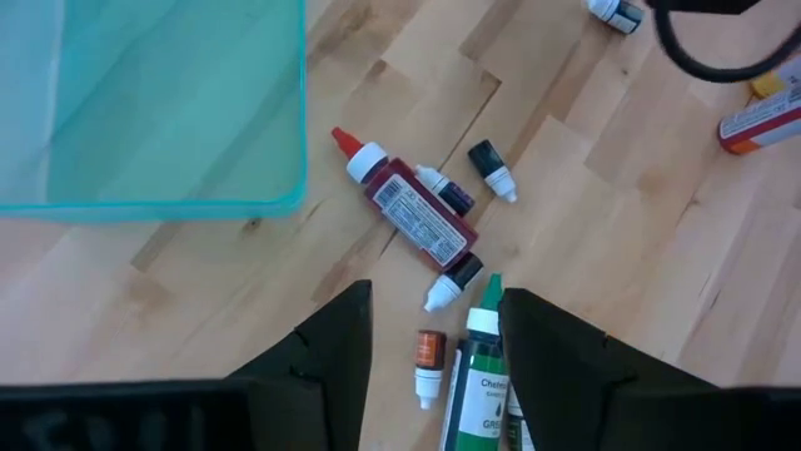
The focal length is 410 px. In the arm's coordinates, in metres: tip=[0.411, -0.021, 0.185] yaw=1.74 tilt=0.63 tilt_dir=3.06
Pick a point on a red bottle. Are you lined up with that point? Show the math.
Red bottle: pixel (413, 216)
Where the gripper would land if lowered vertically: (374, 321)
Gap right in the picture ≈ 0.020 m
Gap up in the picture ≈ 0.064 m
Picture right, in the arm's axes = (cos(yaw), sin(yaw)) = (cos(1.74), sin(1.74)) = (-0.168, 0.986)
Picture up, in the arm's axes = (-sin(yaw), cos(yaw)) = (-0.986, -0.168)
Move = gap right · picture right + gap up · picture up = 0.020 · (-0.168, 0.986) + 0.064 · (-0.986, -0.168) = (-0.066, 0.009) m
Goal = tip + move = (0.411, -0.021) + (-0.066, 0.009) = (0.345, -0.012) m
Length of the move = √((-0.066)² + 0.009²) = 0.067 m
Lined up (within 0.02 m)? 0.067 ≥ 0.02, so no
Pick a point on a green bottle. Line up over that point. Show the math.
Green bottle: pixel (477, 375)
Where the gripper would land if lowered vertically: (374, 321)
Gap right in the picture ≈ 0.059 m
Gap up in the picture ≈ -0.032 m
Picture right, in the arm's axes = (cos(yaw), sin(yaw)) = (cos(1.74), sin(1.74)) = (-0.168, 0.986)
Picture up, in the arm's axes = (-sin(yaw), cos(yaw)) = (-0.986, -0.168)
Move = gap right · picture right + gap up · picture up = 0.059 · (-0.168, 0.986) + (-0.032) · (-0.986, -0.168) = (0.022, 0.064) m
Goal = tip + move = (0.411, -0.021) + (0.022, 0.064) = (0.433, 0.043) m
Length of the move = √(0.022² + 0.064²) = 0.068 m
Lined up already (within 0.02 m)? 0.068 ≥ 0.02, so no
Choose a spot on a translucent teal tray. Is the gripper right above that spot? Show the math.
Translucent teal tray: pixel (149, 113)
Where the gripper would land if lowered vertically: (374, 321)
Gap right in the picture ≈ -0.161 m
Gap up in the picture ≈ 0.140 m
Picture right, in the arm's axes = (cos(yaw), sin(yaw)) = (cos(1.74), sin(1.74)) = (-0.168, 0.986)
Picture up, in the arm's axes = (-sin(yaw), cos(yaw)) = (-0.986, -0.168)
Move = gap right · picture right + gap up · picture up = -0.161 · (-0.168, 0.986) + 0.140 · (-0.986, -0.168) = (-0.111, -0.182) m
Goal = tip + move = (0.411, -0.021) + (-0.111, -0.182) = (0.300, -0.203) m
Length of the move = √((-0.111)² + (-0.182)²) = 0.213 m
Lined up (within 0.02 m)? 0.213 ≥ 0.02, so no
